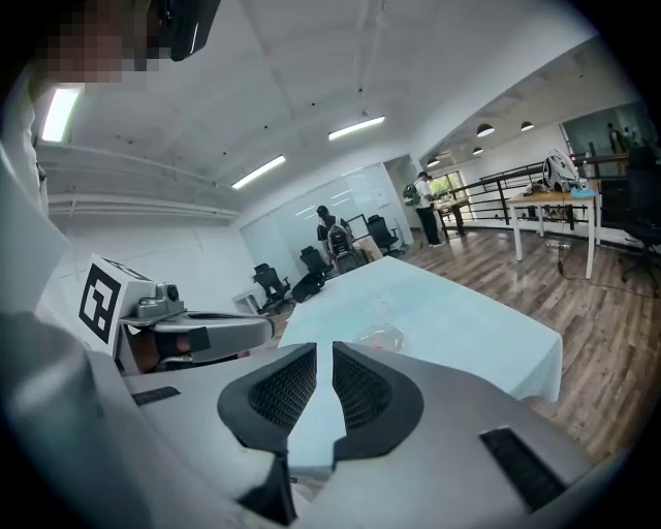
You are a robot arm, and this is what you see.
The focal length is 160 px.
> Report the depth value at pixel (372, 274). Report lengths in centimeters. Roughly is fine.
102
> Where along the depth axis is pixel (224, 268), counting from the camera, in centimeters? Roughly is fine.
320
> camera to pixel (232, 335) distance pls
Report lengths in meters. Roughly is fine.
0.13
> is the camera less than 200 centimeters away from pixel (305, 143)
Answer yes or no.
No.
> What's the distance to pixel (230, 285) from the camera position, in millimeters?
3197
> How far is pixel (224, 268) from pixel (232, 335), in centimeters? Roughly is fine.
385
